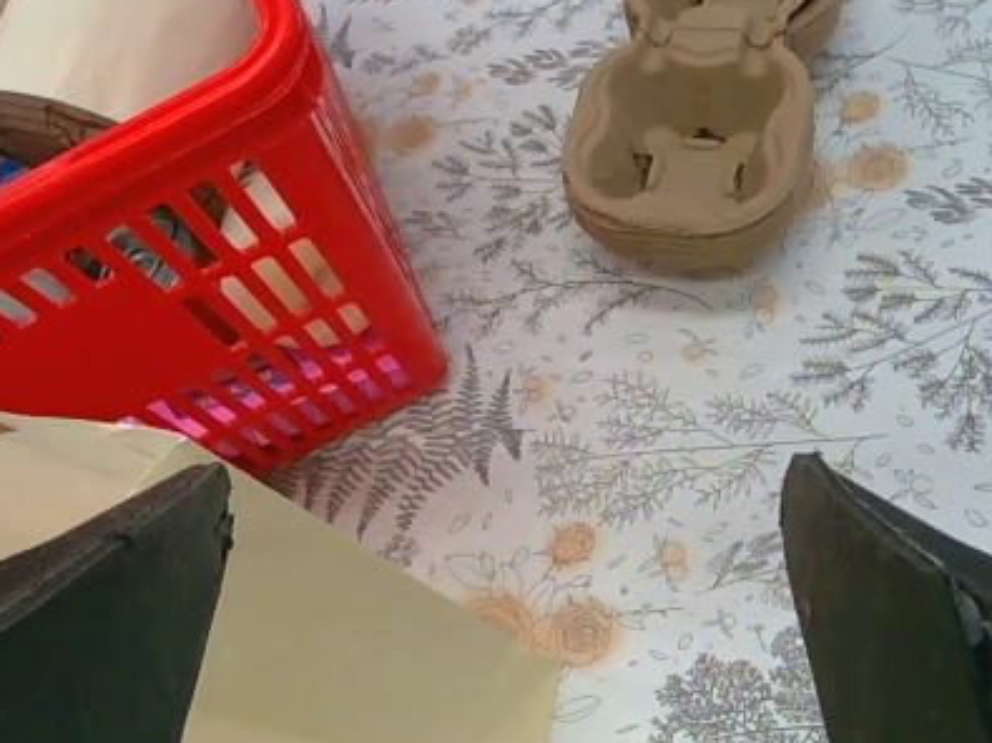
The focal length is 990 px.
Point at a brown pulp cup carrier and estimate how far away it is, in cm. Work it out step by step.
Pixel: (689, 149)
Edge pixels: (618, 48), (812, 87)
Apparent size = sqrt((812 - 618)**2 + (87 - 48)**2) = 198 px
Actual size ~ 9.4 cm
Distance = focal length * actual size / apparent size = 990 * 9.4 / 198 = 47.0 cm
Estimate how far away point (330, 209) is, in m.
0.343
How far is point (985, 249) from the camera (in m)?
0.444
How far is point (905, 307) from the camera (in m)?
0.443
